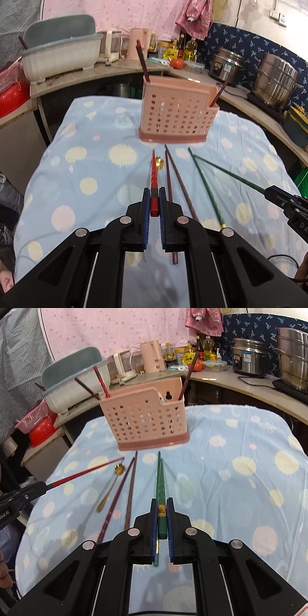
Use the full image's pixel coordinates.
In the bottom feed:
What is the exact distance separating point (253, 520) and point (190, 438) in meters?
0.236

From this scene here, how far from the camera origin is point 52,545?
0.211 meters

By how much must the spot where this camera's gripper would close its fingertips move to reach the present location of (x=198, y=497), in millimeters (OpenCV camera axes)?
(65, 17, 107)

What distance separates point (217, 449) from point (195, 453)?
52mm

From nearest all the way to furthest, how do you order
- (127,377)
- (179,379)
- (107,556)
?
1. (107,556)
2. (179,379)
3. (127,377)

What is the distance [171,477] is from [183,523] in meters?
0.193

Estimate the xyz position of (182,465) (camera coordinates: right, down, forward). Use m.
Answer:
(0.058, 0.007, 0.292)

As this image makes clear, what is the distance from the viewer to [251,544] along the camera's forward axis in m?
0.150

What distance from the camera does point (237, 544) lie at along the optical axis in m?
0.057

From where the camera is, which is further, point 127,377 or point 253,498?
point 127,377

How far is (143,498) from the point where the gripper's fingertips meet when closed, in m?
0.136

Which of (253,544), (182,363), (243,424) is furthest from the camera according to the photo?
(182,363)

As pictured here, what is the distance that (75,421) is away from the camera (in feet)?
2.230

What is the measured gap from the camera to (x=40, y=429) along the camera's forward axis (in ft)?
2.224

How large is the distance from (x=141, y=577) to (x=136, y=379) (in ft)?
3.047

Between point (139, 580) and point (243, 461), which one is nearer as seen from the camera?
point (139, 580)

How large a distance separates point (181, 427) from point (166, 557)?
263 millimetres

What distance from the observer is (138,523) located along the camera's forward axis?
0.089m

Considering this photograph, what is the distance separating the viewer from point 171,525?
83 millimetres

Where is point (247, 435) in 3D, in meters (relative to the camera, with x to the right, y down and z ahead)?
(0.226, -0.068, 0.302)

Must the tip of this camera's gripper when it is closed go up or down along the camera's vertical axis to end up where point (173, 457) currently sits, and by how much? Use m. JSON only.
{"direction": "up", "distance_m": 0.051}

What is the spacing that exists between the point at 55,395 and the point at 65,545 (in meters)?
0.715

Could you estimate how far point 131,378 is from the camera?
863 millimetres

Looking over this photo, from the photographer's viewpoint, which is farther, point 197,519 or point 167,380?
point 167,380

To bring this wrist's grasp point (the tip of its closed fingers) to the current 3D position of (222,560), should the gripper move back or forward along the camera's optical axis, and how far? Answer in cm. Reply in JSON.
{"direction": "back", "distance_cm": 7.1}

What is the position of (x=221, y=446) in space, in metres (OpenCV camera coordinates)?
(0.152, -0.036, 0.305)

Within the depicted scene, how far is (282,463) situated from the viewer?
0.220 m
